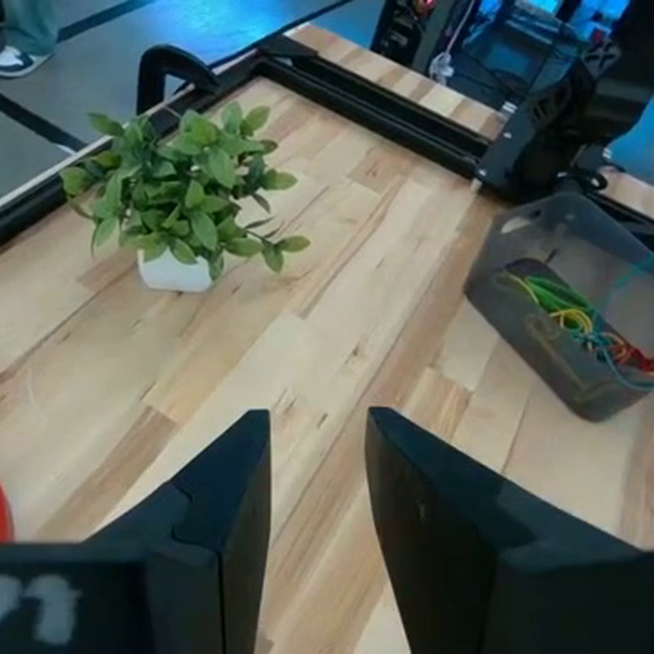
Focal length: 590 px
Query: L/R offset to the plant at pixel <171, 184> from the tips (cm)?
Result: It's 7.8 centimeters to the left.
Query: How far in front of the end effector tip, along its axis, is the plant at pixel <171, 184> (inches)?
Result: 12.1 inches along the approach axis.
